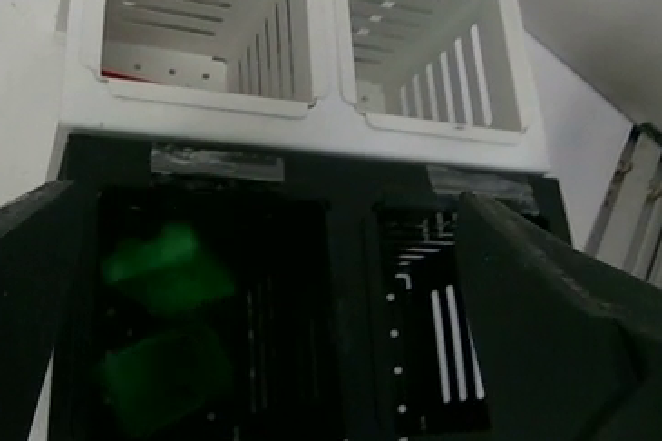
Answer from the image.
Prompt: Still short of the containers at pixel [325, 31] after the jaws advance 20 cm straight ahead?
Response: No.

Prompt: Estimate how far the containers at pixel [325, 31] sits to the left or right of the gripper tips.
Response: Approximately 1.7 cm right.

